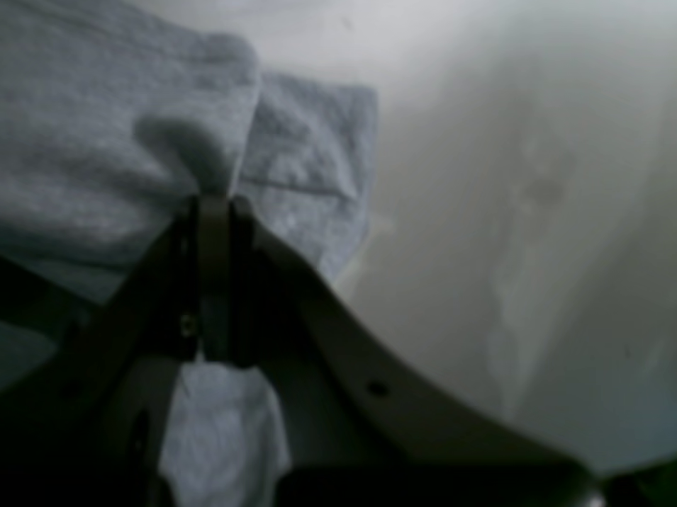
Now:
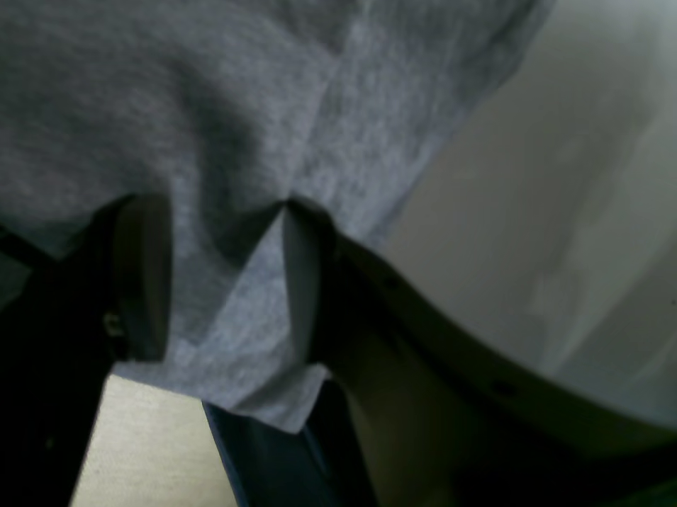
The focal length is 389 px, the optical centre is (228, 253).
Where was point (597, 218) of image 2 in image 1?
[498, 308]
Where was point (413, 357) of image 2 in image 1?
on the gripper
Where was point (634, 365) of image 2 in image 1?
[616, 416]
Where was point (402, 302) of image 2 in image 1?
on the gripper
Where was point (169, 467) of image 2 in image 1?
out of view
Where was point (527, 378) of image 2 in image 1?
on the gripper
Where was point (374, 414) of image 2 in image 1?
on the gripper
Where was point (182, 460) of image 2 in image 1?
out of view
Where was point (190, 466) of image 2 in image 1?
out of view
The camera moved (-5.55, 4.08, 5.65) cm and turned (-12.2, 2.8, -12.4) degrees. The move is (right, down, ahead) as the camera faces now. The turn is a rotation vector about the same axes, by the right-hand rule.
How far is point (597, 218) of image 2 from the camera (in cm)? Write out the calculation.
Match in image 1: (498, 308)
Lens distortion: small
Without the rotation = (498, 308) rotated by (12.2, -2.8, 12.4) degrees = (457, 277)
Disparity in x = 457 − 597 = -140 px
Pixels from centre = 457 − 228 = 229 px
Depth = (focal length × move right − pixels from centre × move ahead) ÷ disparity = (389 × (-5.55) − 229 × 5.65) ÷ (-140) = (-2158.95 − 1293.85) ÷ (-140) = -3452.8 ÷ (-140) = 24.7 cm
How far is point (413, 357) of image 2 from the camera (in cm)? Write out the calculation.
Match in image 1: it moves with the camera, so can't triangulate
Depth ≈ 6.3 cm
